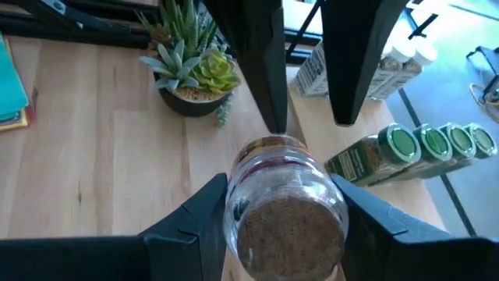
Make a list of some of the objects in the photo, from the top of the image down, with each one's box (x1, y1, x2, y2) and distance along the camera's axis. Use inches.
1. teal book: [0, 33, 28, 119]; 10.6 in
2. white-capped spice bottle: [371, 37, 437, 100]; 13.9 in
3. green-lidded spice jar: [325, 123, 421, 186]; 10.5 in
4. green-lidded spice jar: [465, 123, 497, 159]; 11.9 in
5. green-lidded spice jar: [422, 123, 476, 179]; 11.1 in
6. green-lidded spice jar: [373, 124, 452, 184]; 10.5 in

